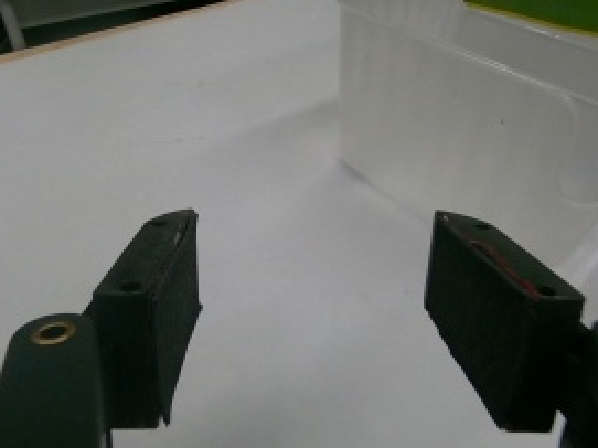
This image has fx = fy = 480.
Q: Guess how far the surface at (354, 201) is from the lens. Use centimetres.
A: 25.8
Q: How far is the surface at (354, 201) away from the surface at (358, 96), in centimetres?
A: 5.5
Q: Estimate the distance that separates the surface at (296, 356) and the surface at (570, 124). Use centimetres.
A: 12.8
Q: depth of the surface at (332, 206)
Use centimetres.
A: 25.4
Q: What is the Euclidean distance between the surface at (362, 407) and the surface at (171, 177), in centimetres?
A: 15.8
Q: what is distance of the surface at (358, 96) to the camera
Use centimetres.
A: 23.8
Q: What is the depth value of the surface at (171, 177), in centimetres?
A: 26.3
